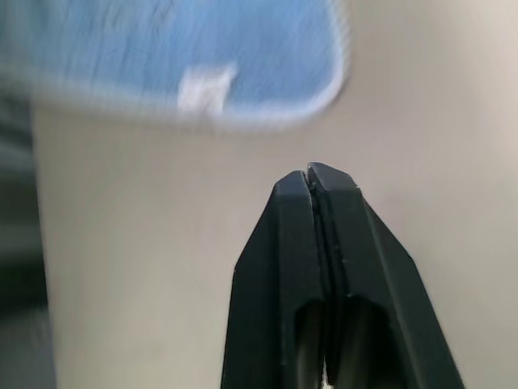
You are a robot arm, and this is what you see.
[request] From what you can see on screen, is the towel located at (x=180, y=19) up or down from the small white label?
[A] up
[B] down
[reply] A
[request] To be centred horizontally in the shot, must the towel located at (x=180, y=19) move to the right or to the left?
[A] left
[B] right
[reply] B
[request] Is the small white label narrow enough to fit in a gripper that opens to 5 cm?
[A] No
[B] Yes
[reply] B
